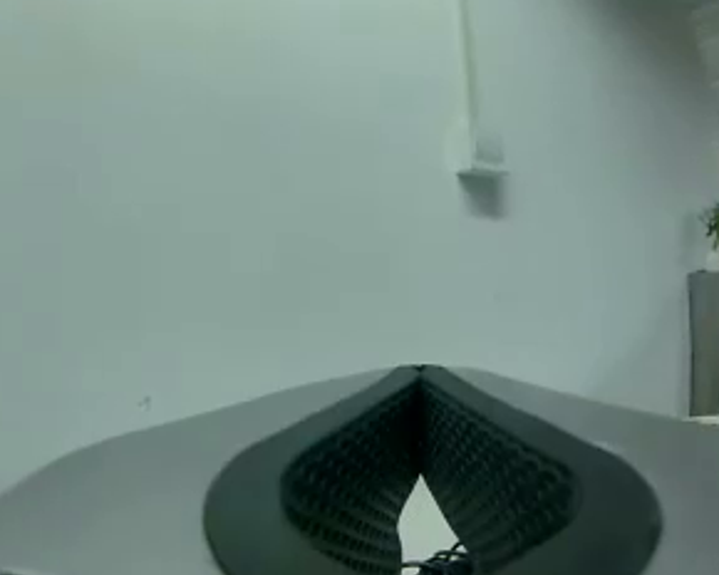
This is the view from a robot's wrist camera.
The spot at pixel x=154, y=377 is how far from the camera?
46.0 centimetres
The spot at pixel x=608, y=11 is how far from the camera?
87.0 centimetres
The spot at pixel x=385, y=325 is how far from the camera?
57.9 centimetres
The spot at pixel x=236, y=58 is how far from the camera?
46.1 centimetres
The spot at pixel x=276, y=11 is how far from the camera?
47.4 centimetres
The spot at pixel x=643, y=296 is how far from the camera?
89.9 centimetres
